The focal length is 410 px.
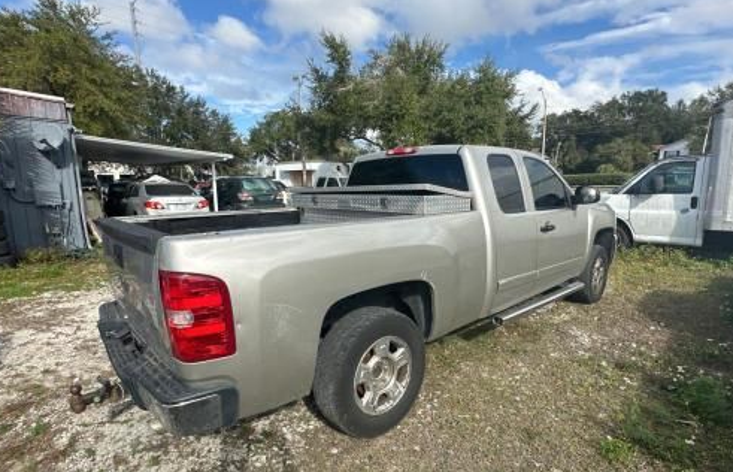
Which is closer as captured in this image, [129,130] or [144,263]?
[144,263]

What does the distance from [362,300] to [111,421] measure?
6.89 feet

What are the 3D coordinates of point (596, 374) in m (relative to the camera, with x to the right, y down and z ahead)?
(2.03, 1.22, 3.48)

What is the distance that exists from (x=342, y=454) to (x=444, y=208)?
1.85 metres

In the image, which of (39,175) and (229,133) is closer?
(39,175)

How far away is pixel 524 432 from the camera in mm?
2726

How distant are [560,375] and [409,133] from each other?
1851 cm

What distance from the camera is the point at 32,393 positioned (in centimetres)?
352

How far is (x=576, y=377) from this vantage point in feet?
11.3

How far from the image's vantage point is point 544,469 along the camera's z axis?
2363 millimetres

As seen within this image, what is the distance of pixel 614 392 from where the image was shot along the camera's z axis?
3.19m

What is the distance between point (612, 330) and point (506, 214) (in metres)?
2.18

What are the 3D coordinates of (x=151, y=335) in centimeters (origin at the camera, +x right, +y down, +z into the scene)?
(-119, 56, 233)

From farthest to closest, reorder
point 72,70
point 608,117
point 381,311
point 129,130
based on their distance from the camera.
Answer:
point 608,117 > point 129,130 > point 72,70 > point 381,311

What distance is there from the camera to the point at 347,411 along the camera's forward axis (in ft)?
8.18

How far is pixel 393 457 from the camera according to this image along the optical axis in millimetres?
2528

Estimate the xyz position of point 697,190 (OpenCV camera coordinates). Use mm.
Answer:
(5874, -800, 7050)

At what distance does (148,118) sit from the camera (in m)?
23.6

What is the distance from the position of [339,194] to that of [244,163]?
46.8 m

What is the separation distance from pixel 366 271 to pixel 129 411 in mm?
2251

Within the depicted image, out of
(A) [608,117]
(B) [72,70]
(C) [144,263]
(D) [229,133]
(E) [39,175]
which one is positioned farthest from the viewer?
(A) [608,117]

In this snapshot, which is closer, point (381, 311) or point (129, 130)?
point (381, 311)

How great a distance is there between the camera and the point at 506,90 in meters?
24.8
